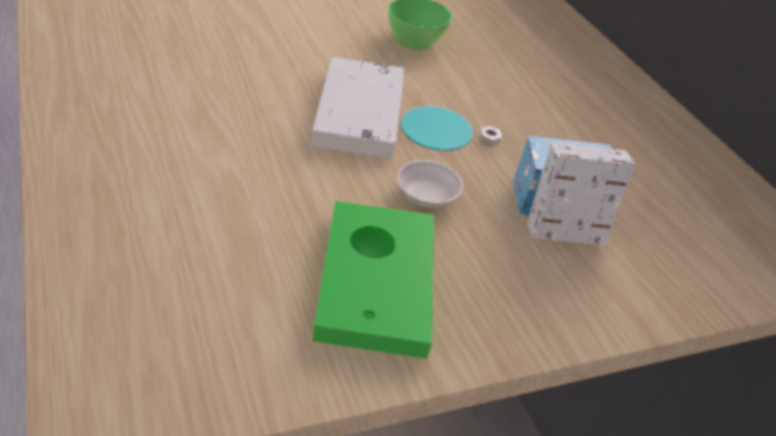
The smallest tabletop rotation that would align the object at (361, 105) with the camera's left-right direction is 86°.
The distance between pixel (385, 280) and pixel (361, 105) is 313 mm.
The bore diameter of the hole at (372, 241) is 50 mm.
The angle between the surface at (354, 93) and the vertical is 90°.
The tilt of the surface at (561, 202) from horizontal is 80°.
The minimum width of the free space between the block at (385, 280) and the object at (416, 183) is 22 mm.
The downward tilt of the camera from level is 42°.
